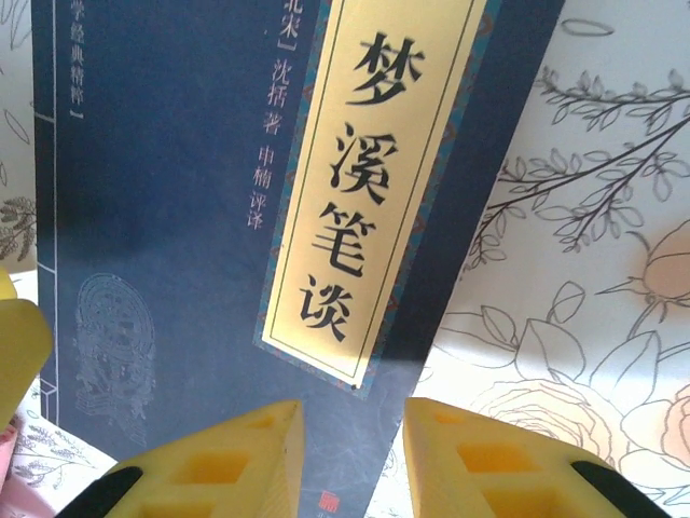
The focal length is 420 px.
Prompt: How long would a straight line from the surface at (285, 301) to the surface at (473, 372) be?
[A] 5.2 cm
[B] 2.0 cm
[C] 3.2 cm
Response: [A] 5.2 cm

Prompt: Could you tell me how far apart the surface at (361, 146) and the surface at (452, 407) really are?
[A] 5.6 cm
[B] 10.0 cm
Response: [A] 5.6 cm

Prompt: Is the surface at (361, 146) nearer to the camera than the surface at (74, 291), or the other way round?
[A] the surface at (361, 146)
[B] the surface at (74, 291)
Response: [A] the surface at (361, 146)

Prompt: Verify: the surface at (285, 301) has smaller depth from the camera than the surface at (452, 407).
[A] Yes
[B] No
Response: [B] No

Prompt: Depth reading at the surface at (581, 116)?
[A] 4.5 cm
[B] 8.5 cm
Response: [B] 8.5 cm

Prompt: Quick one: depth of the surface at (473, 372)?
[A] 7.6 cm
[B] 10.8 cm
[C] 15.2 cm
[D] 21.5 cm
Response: [B] 10.8 cm

